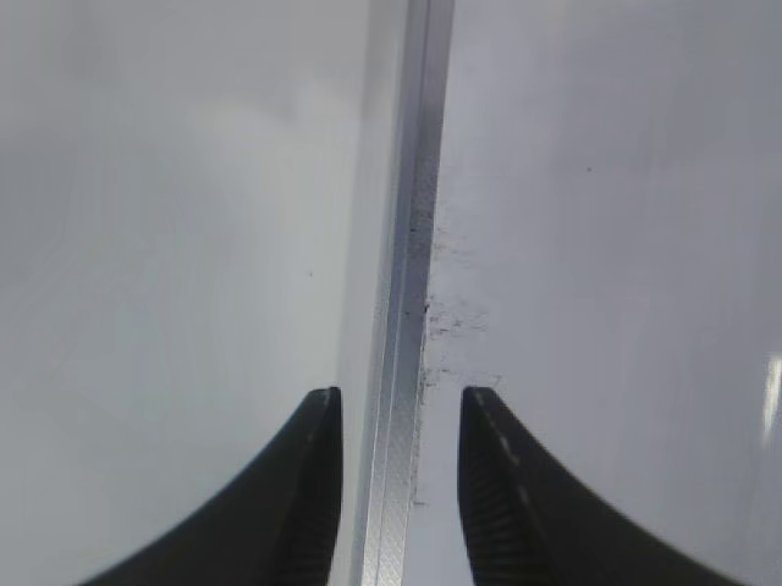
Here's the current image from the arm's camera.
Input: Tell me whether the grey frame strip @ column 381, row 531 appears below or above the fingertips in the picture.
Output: In the picture, the grey frame strip @ column 381, row 531 is below the fingertips.
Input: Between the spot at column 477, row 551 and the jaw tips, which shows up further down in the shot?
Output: The spot at column 477, row 551 is further down in the shot.
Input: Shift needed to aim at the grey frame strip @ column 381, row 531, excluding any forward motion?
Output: 0.7 centimeters to the left and 10.4 centimeters down in the gripper's own frame.
